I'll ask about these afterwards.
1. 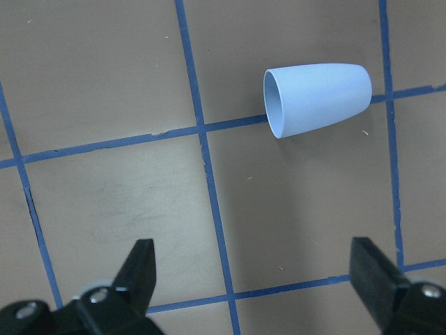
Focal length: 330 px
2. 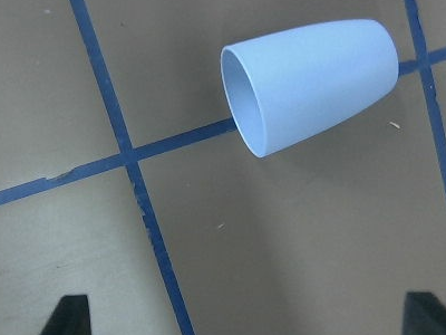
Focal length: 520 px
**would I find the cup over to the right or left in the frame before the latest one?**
right

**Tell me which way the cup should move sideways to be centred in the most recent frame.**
left

